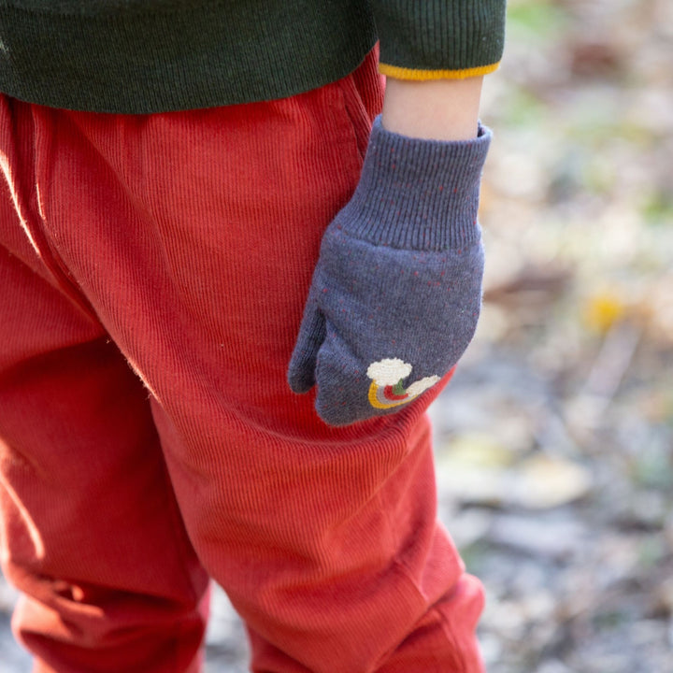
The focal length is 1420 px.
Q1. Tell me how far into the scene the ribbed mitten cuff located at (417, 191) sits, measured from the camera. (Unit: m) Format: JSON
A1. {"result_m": 0.678}

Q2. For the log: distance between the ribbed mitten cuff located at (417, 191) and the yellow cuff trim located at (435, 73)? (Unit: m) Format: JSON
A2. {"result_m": 0.056}

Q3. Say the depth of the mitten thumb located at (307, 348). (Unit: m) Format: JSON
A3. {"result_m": 0.709}

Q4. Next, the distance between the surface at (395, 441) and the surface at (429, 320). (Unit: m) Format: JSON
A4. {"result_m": 0.093}

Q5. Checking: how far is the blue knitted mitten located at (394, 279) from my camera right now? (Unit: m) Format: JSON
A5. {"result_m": 0.678}

